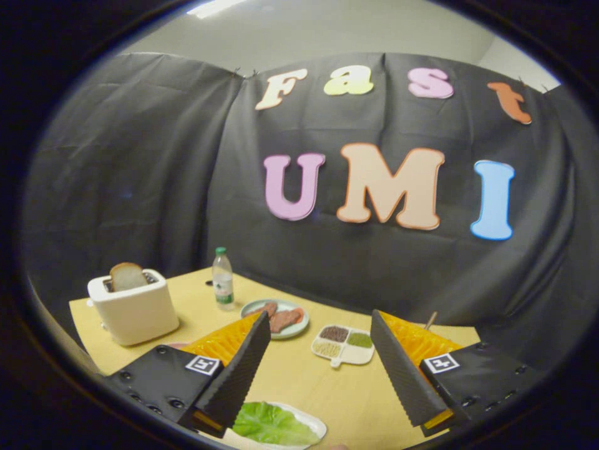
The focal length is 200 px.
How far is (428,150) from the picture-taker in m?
0.470

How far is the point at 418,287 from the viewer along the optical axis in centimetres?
54.0

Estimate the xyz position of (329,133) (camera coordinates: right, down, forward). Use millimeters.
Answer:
(94, -372, 653)

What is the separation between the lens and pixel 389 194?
1.825 feet

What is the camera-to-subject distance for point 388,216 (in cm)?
56.9

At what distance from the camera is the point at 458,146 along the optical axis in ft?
1.363

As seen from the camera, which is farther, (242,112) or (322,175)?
(242,112)

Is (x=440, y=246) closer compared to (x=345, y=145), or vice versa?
(x=440, y=246)

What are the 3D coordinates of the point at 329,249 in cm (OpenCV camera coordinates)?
(10.3, 9.7, 70.8)

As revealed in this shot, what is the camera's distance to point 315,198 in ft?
2.343

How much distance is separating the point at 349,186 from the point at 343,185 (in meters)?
0.023

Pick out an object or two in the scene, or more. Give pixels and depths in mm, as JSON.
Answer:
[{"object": "square black-and-white marker tag", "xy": [202, 365], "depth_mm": 59}, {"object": "counter", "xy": [296, 375], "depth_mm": 335}]

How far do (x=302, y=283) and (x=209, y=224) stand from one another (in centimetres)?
61.7

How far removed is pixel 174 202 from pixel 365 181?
90.4cm

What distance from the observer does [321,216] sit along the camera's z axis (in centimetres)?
71.3

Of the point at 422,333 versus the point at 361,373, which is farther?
the point at 361,373

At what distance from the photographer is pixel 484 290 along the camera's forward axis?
0.405 metres

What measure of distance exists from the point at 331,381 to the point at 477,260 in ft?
1.792
